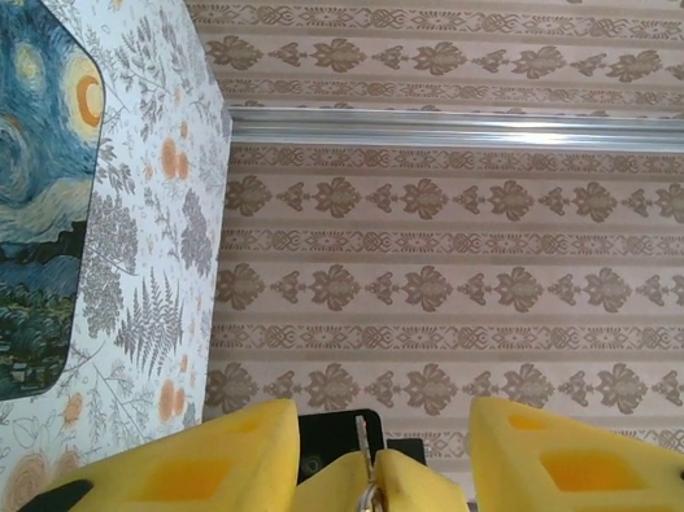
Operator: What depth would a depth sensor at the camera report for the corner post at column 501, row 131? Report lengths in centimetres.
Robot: 78.5
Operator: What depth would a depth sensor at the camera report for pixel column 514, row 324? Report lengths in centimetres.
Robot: 71.7
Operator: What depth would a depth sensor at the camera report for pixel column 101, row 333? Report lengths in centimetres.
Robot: 37.8
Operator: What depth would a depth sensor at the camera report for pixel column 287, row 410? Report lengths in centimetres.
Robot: 8.7
